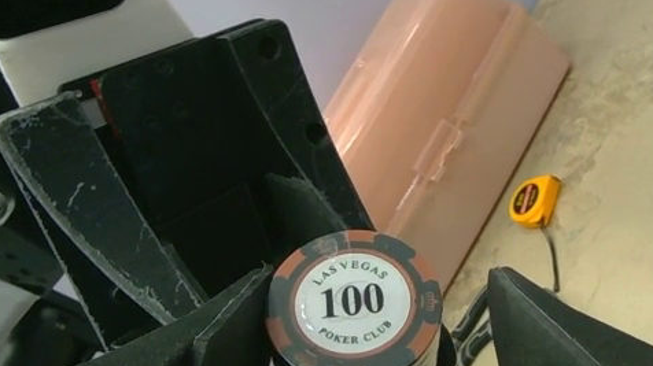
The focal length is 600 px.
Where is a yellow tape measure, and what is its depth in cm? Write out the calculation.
Position in the image: (537, 193)
Opposite edges: (525, 226), (542, 175)
Size in pixels = sqrt((542 - 525)^2 + (226 - 175)^2) = 54 px
Physical size: about 6.1 cm
Depth = focal length * physical size / size in pixels = 600 * 6.1 / 54 = 67.8 cm
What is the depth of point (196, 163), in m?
0.19
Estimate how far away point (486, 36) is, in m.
0.72
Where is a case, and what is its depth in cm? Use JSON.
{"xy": [435, 110], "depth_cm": 70.6}
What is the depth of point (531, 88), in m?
0.75
